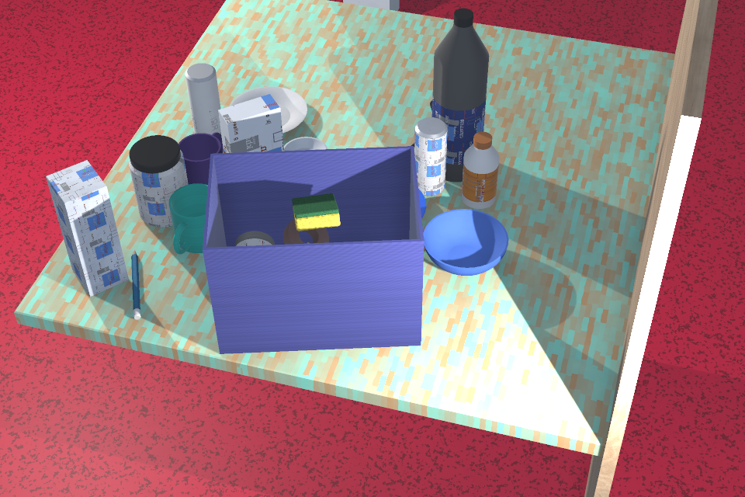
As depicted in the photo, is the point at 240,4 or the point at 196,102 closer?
the point at 196,102

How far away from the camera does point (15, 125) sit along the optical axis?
3.544 m

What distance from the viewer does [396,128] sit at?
2.071 meters

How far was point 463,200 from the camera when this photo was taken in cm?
192.9

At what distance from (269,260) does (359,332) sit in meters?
0.200

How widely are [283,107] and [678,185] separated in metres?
1.034

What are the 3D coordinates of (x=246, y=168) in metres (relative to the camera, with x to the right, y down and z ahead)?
(-0.188, -0.120, 1.706)

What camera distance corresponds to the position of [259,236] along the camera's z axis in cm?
172.8

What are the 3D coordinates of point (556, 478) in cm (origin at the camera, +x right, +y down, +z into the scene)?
(42.2, 52.6, 262.1)

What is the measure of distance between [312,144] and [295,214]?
17.48 inches

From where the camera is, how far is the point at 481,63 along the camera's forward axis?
71.22 inches

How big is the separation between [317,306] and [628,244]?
21.58 inches

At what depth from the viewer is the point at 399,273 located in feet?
5.246

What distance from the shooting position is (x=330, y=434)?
2715 millimetres

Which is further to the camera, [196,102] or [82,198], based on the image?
[196,102]

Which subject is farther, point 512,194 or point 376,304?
point 512,194

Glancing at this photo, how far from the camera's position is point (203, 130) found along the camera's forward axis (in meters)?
2.037

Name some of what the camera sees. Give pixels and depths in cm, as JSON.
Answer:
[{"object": "can", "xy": [431, 154], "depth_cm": 187.3}, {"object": "bowl", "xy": [465, 241], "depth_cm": 185.8}]
